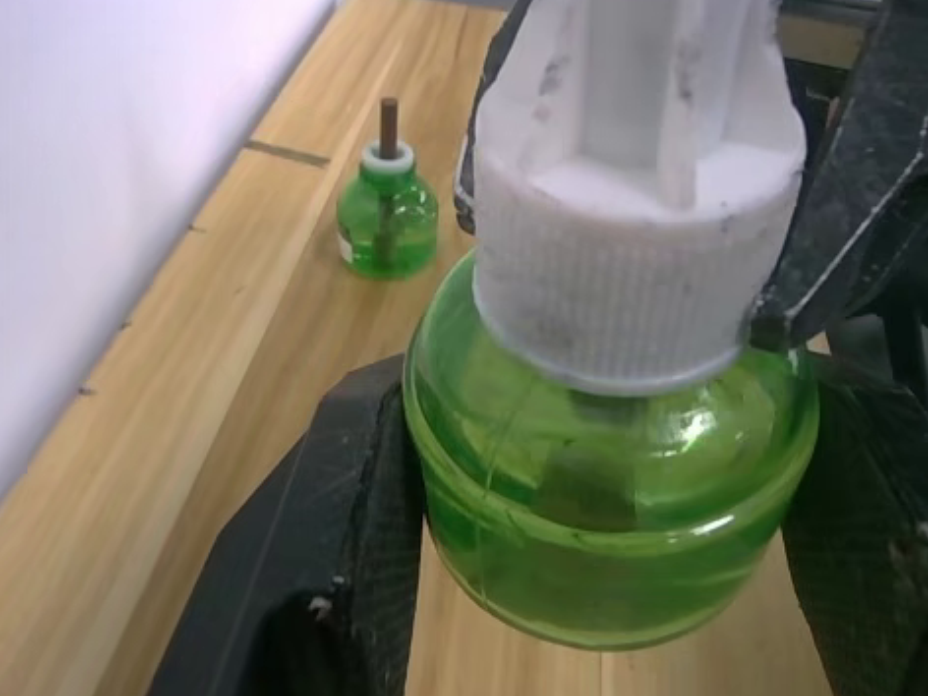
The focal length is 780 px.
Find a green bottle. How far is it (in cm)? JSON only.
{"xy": [602, 522], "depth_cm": 6.7}
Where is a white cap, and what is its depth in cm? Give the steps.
Location: (641, 138)
Opposite edges: (478, 119), (799, 119)
Span in pixels = 799 - 478 = 321 px
Actual span ≈ 2.3 cm
Depth = focal length * actual span / span in pixels = 780 * 2.3 / 321 = 5.6 cm
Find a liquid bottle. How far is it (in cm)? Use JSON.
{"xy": [616, 453], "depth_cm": 6.5}
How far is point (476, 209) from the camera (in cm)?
6.2
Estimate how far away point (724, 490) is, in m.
0.069
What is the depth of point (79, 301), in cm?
28.3
